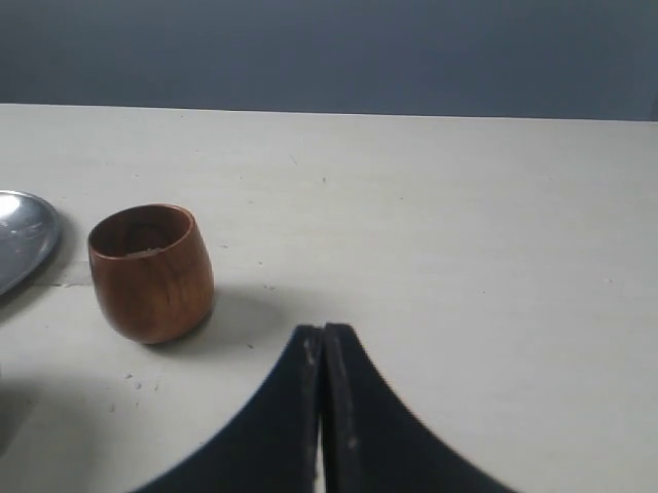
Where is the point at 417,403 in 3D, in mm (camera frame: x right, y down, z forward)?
(55, 108, 309)

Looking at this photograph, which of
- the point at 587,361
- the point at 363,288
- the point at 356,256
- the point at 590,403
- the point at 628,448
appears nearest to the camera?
the point at 628,448

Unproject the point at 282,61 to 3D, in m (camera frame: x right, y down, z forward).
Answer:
(-0.076, -0.277, 0.855)

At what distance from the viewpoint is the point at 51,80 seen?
3.079 feet

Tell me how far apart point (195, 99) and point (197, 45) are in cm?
9.6

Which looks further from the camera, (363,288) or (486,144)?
(486,144)

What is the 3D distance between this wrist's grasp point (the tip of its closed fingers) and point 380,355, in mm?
229

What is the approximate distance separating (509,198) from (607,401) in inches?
9.13

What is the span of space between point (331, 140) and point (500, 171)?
199 mm

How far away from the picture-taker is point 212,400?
0.31 metres

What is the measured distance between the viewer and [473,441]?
0.29 m

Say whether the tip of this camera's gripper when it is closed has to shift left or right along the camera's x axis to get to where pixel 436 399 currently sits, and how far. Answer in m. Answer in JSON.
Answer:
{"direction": "right", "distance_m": 0.067}

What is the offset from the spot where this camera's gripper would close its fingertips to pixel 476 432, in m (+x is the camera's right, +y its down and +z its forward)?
(0.086, 0.087, 0.172)

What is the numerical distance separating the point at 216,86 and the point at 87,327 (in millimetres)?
616

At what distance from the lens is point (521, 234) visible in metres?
0.45

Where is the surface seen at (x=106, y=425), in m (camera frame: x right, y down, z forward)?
(-0.130, 0.118, 0.301)

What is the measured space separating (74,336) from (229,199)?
0.650ft

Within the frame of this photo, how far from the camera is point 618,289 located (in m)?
0.39

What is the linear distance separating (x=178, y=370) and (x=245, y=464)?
0.951 feet

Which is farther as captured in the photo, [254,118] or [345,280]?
[254,118]

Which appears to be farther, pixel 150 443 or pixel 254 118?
pixel 254 118

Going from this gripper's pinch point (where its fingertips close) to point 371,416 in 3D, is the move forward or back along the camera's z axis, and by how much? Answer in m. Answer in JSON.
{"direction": "back", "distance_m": 0.042}

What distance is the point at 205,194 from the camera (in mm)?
517

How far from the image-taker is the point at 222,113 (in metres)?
0.69

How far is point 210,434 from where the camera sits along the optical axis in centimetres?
29.4

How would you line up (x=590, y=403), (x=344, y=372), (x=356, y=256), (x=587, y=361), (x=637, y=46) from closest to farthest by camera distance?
1. (x=344, y=372)
2. (x=590, y=403)
3. (x=587, y=361)
4. (x=356, y=256)
5. (x=637, y=46)

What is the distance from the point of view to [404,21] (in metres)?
0.80
